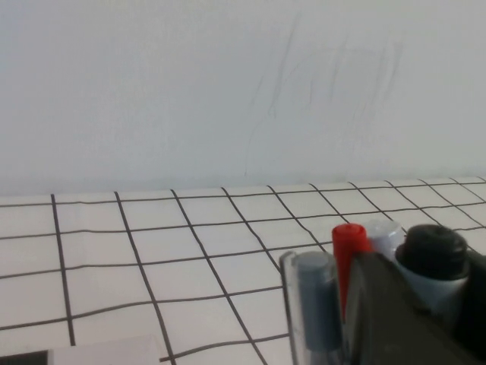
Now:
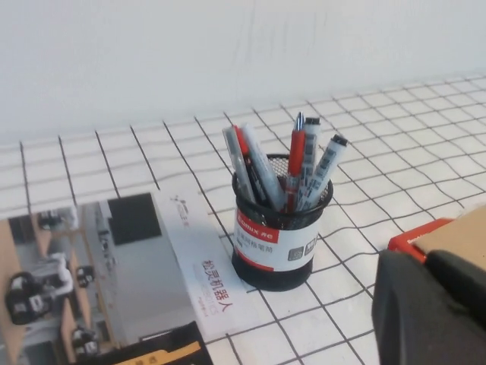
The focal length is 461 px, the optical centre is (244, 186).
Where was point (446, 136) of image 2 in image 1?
out of view
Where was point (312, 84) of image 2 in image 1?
[360, 159]
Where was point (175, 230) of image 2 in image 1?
out of view
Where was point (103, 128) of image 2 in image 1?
[3, 196]
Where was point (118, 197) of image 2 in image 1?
out of view
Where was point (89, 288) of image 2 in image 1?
out of view
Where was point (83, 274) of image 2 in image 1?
out of view
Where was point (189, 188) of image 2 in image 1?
[142, 346]
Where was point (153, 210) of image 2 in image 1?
out of view
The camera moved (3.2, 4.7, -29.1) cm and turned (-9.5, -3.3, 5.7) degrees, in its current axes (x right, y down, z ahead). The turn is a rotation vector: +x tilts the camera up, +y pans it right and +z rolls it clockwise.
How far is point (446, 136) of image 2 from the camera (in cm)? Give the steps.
Same point in image 1: out of view, so can't triangulate
Depth by eye: about 70.3 cm
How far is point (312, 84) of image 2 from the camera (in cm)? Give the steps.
Same point in image 1: (360, 159)
Lens distortion: small
Without the rotation = (360, 159) rotated by (9.5, 3.3, -5.7) degrees = (385, 66)
Disparity in x = 385 - 312 = 73 px
Pixels from centre = 385 - 244 = 141 px
Depth = (focal length * move right - pixels from centre * move ahead) / disparity = (461 * 3.2 - 141 * (-29.1)) / 73 = (1475.2 - (-4103.1)) / 73 = 5578.3 / 73 = 76.4 cm
